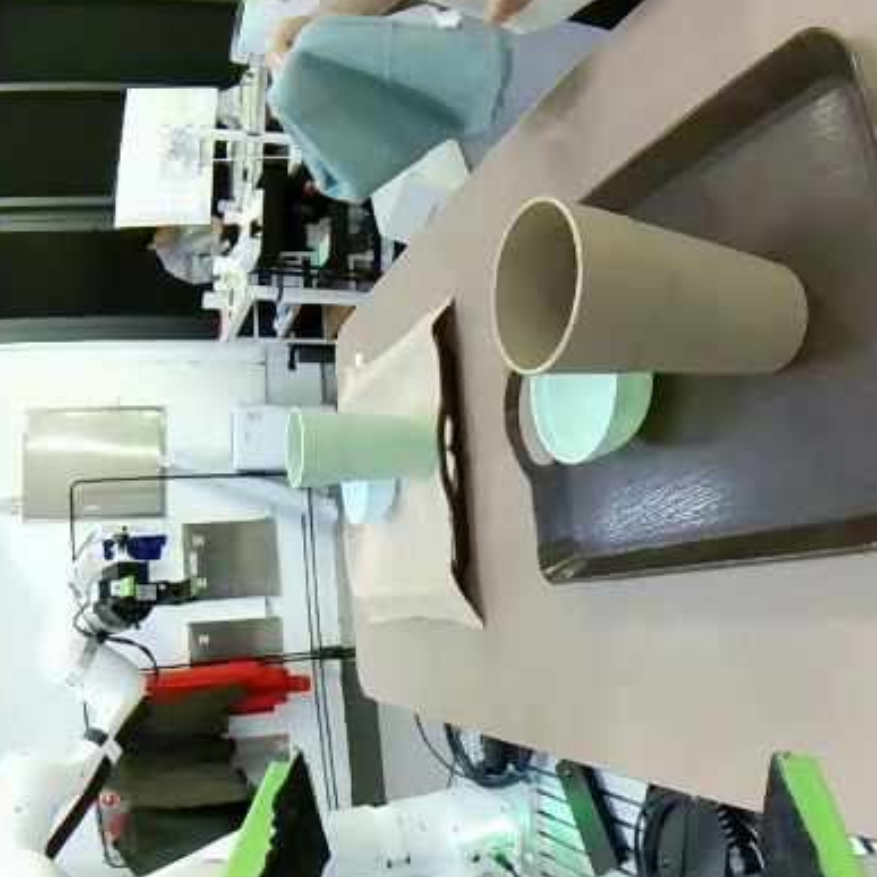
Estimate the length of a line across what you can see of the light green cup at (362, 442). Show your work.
Real span ≈ 6.9 cm
Edge pixels: (362, 415), (362, 479)
Span in pixels = 479 - 415 = 64 px
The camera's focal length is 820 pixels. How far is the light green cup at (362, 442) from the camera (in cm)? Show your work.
Distance = focal length · real span / span in pixels = 820 · 6.9 / 64 = 88.4 cm
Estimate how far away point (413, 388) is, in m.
0.906
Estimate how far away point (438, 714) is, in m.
0.976
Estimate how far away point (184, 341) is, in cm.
407.0
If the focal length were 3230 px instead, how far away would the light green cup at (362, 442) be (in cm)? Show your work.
Distance = focal length · real span / span in pixels = 3230 · 6.9 / 64 = 348.2 cm
